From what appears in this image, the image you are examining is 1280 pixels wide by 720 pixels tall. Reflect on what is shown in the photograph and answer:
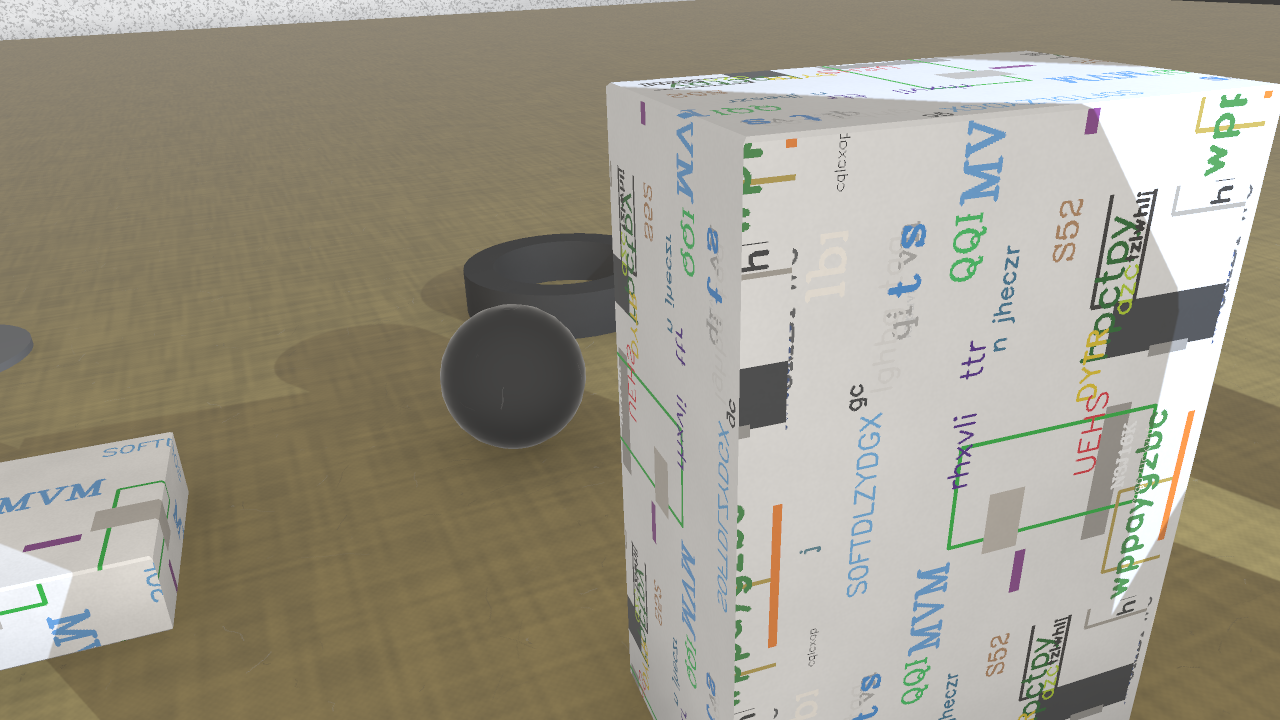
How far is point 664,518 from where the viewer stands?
0.201 m

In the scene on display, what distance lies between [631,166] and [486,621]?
15.5cm

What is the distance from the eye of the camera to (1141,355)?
0.178 m

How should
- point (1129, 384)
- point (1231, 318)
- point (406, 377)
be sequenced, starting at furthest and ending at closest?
point (1231, 318), point (406, 377), point (1129, 384)

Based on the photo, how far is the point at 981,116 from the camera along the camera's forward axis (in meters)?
0.146

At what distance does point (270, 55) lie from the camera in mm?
1832

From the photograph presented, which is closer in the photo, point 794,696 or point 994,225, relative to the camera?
point 994,225

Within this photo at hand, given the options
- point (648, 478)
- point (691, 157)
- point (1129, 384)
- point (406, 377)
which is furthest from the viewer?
point (406, 377)

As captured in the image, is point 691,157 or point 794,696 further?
point 794,696

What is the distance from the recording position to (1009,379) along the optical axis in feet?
0.554

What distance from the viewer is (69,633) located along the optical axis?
0.266m

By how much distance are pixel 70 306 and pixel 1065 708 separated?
54.8cm

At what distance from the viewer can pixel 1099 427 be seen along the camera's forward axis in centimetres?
18.2

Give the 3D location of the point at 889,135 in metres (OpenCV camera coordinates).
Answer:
(0.038, -0.034, 0.141)

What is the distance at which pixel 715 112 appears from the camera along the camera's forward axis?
15.4 centimetres

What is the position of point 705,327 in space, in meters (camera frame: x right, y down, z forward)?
(0.011, -0.006, 0.160)

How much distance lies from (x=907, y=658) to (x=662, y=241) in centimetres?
9.8

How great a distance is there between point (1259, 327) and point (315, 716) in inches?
18.18

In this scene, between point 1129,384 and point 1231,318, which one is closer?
point 1129,384

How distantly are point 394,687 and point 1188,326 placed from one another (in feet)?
0.691

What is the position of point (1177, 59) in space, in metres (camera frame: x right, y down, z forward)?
(0.805, -0.450, 1.392)

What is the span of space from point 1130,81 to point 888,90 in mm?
45

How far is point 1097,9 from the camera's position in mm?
2288
